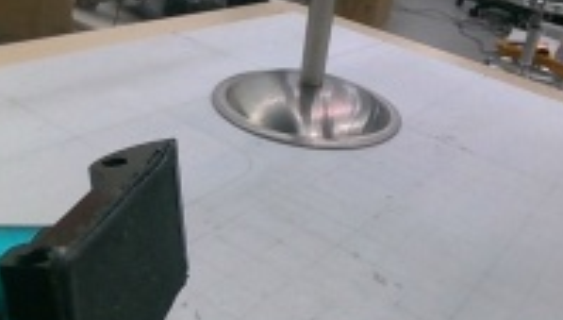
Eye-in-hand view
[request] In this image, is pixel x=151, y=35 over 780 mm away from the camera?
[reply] No.
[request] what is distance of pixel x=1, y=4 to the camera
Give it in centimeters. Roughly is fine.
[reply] Depth: 218 cm.
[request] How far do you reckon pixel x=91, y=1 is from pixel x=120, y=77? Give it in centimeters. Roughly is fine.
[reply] 233 cm
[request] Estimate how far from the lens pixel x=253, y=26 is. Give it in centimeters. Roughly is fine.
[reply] Around 67 cm.
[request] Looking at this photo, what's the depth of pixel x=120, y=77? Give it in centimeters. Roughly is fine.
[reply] 50 cm or so.
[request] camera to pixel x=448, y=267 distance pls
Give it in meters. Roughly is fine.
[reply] That's 0.32 m.
